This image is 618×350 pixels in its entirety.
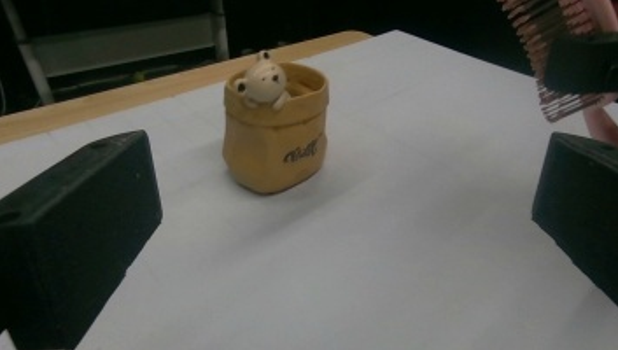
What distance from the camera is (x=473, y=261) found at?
0.250 meters

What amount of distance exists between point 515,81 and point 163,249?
47.9 cm

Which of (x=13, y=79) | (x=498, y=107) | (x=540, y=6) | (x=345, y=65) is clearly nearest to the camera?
(x=540, y=6)

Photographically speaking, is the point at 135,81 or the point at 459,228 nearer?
the point at 459,228

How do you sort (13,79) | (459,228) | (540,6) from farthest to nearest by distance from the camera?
(13,79), (459,228), (540,6)

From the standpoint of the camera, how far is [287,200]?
0.295 meters

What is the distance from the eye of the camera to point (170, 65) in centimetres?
207.5

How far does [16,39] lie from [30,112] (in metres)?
1.216

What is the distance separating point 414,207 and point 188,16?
1.706m

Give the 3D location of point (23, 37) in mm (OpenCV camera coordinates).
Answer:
(-977, -472, 1337)

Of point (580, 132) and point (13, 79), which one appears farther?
point (13, 79)

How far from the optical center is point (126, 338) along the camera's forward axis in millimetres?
204

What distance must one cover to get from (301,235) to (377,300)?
68 millimetres

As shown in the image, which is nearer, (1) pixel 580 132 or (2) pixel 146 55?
(1) pixel 580 132

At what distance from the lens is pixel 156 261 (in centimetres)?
24.4

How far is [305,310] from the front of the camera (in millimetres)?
220

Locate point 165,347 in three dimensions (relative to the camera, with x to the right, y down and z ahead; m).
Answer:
(-0.074, 0.089, 0.201)

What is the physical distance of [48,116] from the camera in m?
0.405

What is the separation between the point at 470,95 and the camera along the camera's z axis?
0.457m

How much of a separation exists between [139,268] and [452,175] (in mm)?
252

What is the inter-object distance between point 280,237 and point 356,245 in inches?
2.05

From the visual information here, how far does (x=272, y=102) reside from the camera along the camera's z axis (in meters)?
0.252

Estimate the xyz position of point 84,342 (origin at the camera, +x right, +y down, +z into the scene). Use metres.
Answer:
(-0.116, 0.086, 0.203)
